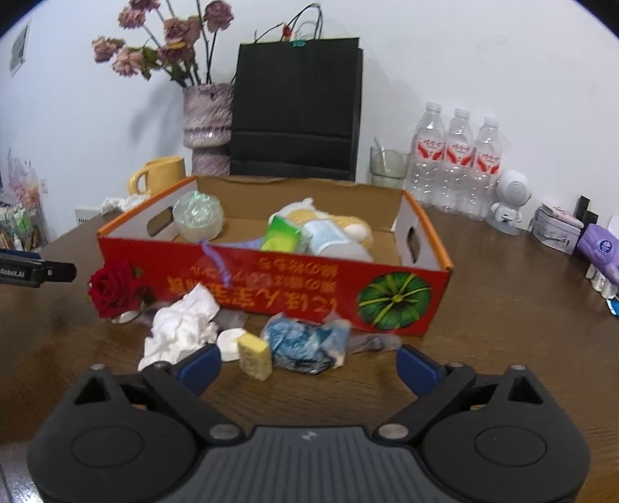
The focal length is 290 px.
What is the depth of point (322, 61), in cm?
41.3
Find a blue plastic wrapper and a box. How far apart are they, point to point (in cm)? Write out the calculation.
Blue plastic wrapper: pixel (306, 348), depth ≈ 20.5 cm
Box: pixel (394, 294), depth ≈ 21.6 cm
Offset in the image plane ≈ 7.8 cm
Depth offset = 21.6 - 20.5 = 1.1 cm
Straight-line distance = √(offset in the image plane² + depth offset²) = √(7.8² + 1.1²) = 7.9 cm
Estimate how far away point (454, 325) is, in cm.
25.7
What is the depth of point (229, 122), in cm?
55.2
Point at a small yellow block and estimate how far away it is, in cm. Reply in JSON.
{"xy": [254, 351], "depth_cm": 18.2}
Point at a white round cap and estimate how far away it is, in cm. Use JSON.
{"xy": [226, 341], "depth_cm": 21.5}
